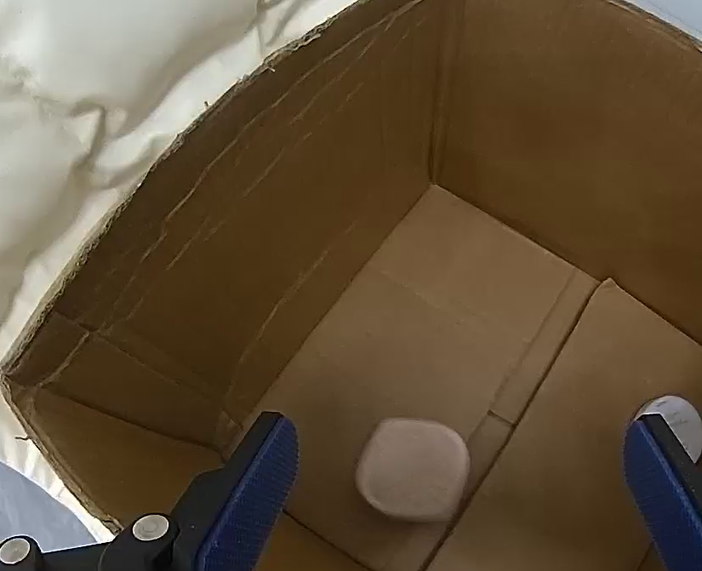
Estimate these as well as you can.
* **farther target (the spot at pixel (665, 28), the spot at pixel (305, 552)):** The spot at pixel (305, 552)
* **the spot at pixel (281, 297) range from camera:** 0.318 m
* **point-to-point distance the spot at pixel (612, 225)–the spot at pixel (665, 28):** 0.148 m
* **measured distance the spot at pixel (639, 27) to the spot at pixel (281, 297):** 0.246 m
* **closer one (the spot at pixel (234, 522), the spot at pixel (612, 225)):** The spot at pixel (234, 522)
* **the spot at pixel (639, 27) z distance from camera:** 0.187 m
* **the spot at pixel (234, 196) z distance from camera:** 0.219 m
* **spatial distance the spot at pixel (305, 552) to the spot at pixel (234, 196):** 0.180 m
